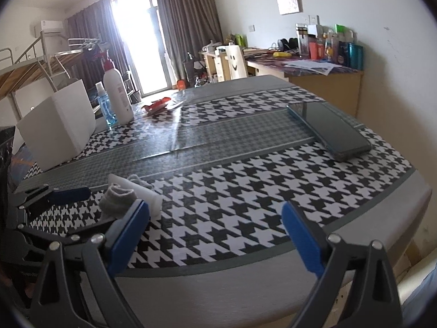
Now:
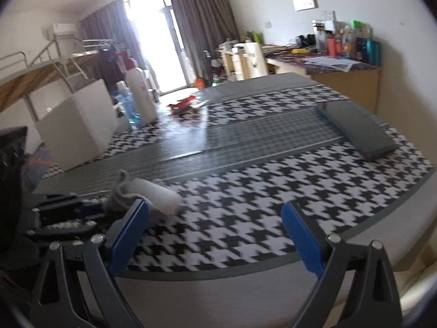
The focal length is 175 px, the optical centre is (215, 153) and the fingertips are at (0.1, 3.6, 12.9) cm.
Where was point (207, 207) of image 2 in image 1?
[171, 206]
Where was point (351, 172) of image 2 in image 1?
[320, 172]
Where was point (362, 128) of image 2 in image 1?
[335, 129]
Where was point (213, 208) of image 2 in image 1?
[176, 207]
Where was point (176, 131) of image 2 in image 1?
[149, 132]
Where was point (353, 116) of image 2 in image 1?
[326, 117]
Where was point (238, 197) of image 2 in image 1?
[201, 197]
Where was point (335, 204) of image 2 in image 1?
[301, 204]
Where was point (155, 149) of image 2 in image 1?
[128, 149]
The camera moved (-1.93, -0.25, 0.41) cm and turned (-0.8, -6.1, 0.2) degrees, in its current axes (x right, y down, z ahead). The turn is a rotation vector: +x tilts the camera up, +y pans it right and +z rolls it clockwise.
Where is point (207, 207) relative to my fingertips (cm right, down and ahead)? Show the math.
In image 1: (171, 206)
Lens distortion: too large to triangulate
Depth ≈ 17.5 cm
Right of the camera = (x - centre x) × depth / focal length = (207 - 215) × 17.5 / 175 = -0.8 cm
Down from the camera = (y - centre y) × depth / focal length = (207 - 153) × 17.5 / 175 = 5.4 cm
From the fingertips = (right, down, depth) - fingertips = (-0.8, 5.4, 17.5) - (0.1, 3.6, 12.9) = (-0.9, 1.8, 4.6) cm
Between the fingers? no
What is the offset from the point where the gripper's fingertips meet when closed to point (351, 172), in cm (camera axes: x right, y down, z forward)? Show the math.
In image 1: (320, 172)
Lens distortion: too large to triangulate
Depth ≈ 15.4 cm
Right of the camera ≈ 15.6 cm
Down from the camera ≈ 2.1 cm
From the fingertips = (right, down, depth) - fingertips = (15.6, 2.1, 15.4) - (0.1, 3.6, 12.9) = (15.5, -1.5, 2.5) cm
Between the fingers? no
